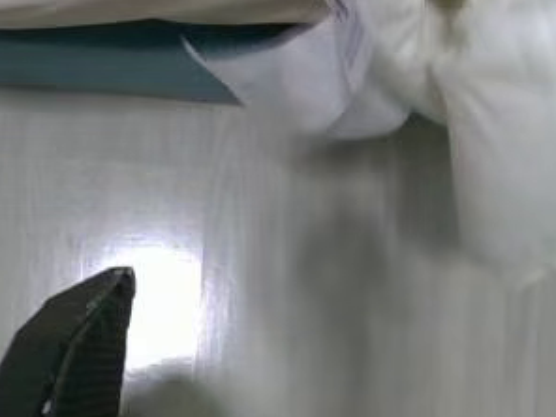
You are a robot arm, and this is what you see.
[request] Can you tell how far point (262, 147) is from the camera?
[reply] about 65.0 centimeters
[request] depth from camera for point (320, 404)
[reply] about 63.6 centimeters
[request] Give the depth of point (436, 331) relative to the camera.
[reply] about 64.5 centimeters
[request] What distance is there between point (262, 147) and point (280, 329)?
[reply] about 15.4 centimeters
